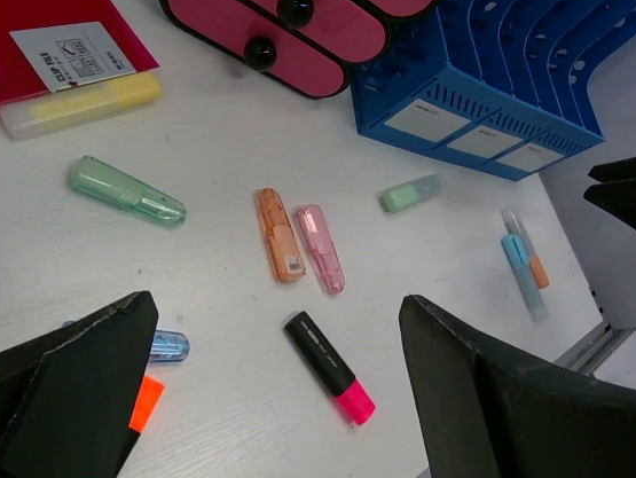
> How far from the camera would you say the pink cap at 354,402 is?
372 mm
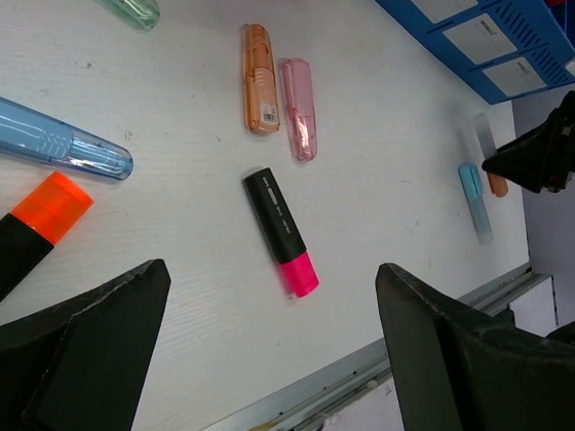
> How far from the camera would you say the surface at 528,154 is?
472 mm
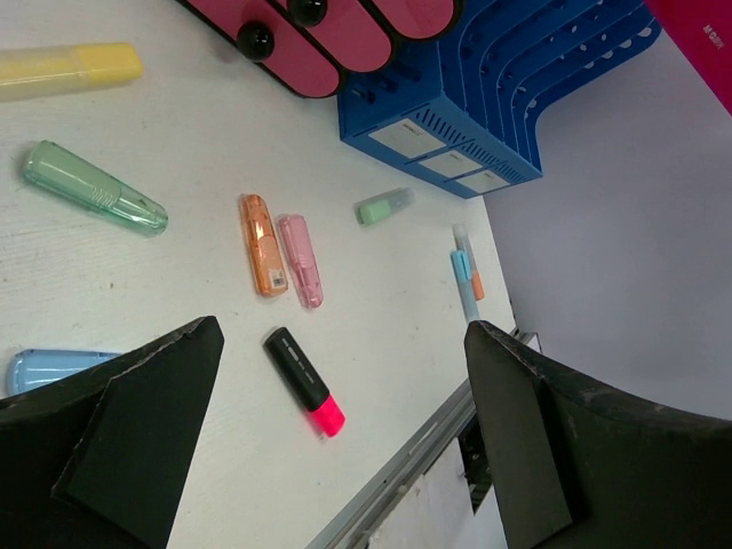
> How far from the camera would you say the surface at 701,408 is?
762 mm
